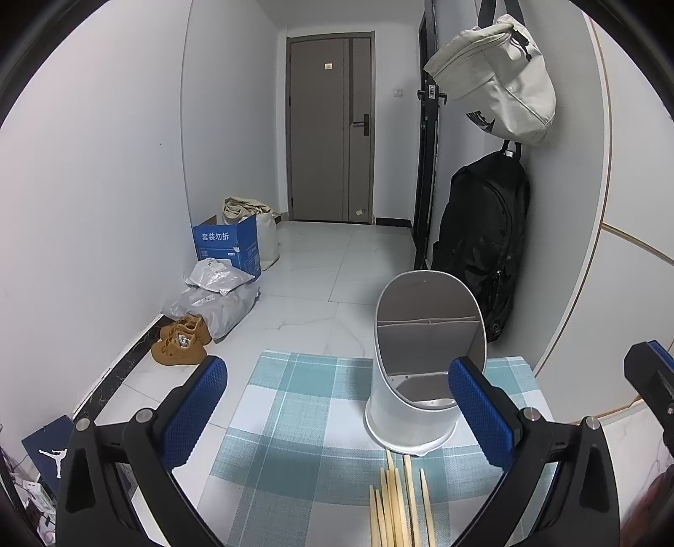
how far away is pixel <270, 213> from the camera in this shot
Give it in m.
1.47 meters.
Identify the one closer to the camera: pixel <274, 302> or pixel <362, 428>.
Pixel <362, 428>.
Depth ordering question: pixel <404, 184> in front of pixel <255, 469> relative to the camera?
Nope.
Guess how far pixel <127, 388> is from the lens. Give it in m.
0.72 meters.
